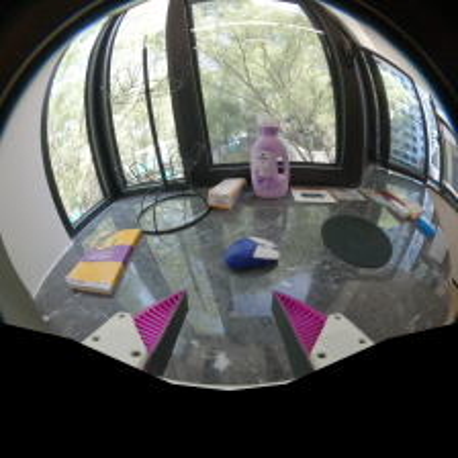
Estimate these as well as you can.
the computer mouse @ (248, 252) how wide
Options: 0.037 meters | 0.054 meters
0.054 meters
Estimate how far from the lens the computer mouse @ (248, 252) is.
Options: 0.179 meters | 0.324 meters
0.324 meters
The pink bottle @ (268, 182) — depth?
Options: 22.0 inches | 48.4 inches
22.0 inches
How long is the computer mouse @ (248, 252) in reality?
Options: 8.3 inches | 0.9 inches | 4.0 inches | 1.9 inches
4.0 inches
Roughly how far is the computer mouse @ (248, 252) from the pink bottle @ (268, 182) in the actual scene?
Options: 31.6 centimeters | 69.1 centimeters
31.6 centimeters
